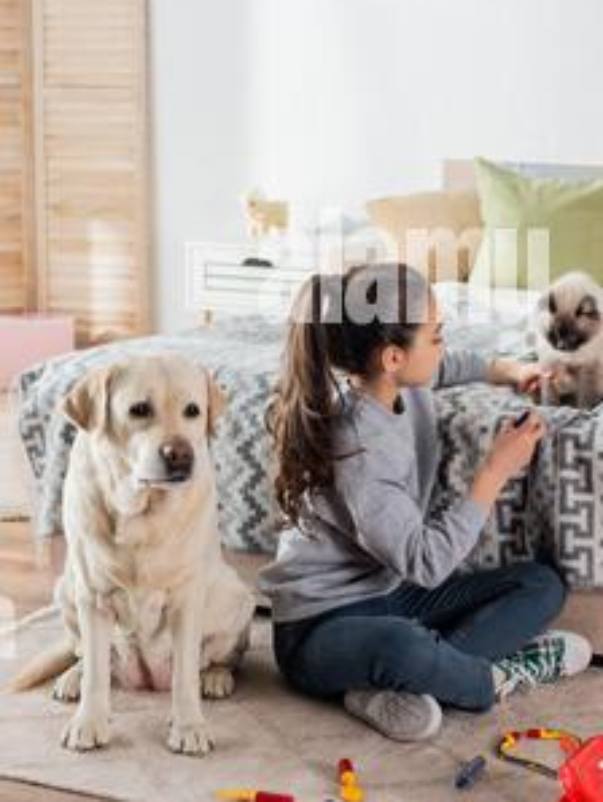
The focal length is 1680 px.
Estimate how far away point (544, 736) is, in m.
2.615
